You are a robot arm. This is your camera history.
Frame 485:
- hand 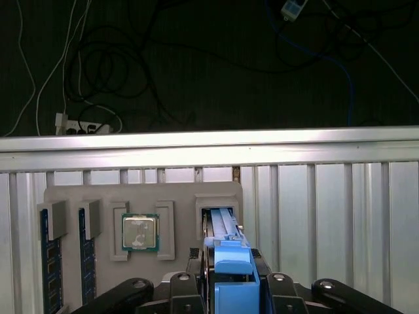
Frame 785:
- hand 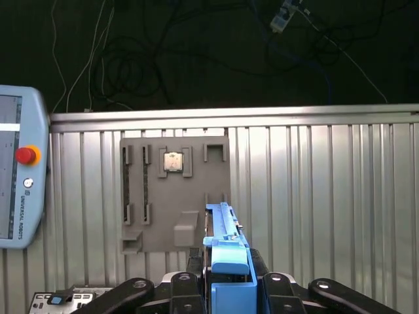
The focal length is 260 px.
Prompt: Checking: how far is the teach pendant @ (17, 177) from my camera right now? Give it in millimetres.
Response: 460 millimetres

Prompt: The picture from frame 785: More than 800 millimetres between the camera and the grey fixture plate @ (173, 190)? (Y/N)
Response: N

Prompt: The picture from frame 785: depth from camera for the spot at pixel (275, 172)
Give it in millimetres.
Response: 494 millimetres

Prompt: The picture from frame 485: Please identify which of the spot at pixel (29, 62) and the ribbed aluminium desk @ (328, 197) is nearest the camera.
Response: the ribbed aluminium desk @ (328, 197)

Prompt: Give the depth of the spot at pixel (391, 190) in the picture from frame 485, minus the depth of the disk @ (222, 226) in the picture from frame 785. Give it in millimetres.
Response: 97 millimetres

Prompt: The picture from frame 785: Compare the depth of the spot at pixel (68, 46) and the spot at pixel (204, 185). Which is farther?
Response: the spot at pixel (68, 46)

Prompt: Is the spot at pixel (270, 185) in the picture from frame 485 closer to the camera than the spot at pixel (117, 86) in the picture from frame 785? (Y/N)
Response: Y

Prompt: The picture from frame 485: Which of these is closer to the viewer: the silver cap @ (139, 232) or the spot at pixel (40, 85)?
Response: the silver cap @ (139, 232)

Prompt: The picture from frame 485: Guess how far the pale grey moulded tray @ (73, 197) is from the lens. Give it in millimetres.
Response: 267 millimetres

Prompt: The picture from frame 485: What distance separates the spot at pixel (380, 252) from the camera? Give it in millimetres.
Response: 276 millimetres

